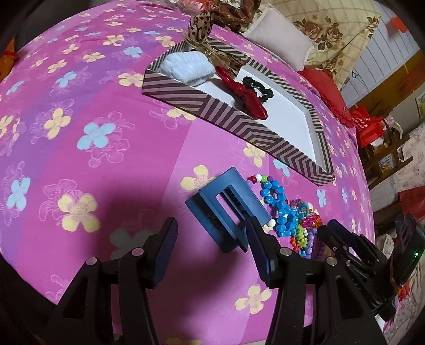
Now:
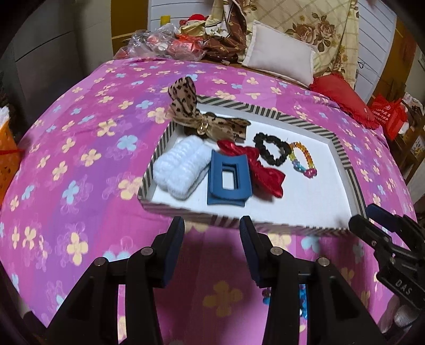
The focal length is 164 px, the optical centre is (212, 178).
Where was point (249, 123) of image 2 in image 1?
[243, 63]
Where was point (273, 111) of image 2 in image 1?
[265, 68]
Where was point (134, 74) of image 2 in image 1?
[144, 12]
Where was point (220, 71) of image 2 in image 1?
[222, 31]
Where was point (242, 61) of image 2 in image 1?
[242, 32]
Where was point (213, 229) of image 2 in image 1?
[200, 119]
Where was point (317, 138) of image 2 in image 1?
[296, 104]
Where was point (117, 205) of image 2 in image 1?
[114, 87]
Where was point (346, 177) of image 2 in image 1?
[316, 138]
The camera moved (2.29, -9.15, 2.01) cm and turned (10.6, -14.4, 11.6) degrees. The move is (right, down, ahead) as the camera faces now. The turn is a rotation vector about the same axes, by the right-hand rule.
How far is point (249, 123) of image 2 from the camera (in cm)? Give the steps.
Same point in image 1: (243, 63)
Lens distortion: too large to triangulate
Depth ≈ 23.5 cm
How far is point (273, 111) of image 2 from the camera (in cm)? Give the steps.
Same point in image 1: (265, 68)
Lens distortion: too large to triangulate
Depth ≈ 28.2 cm
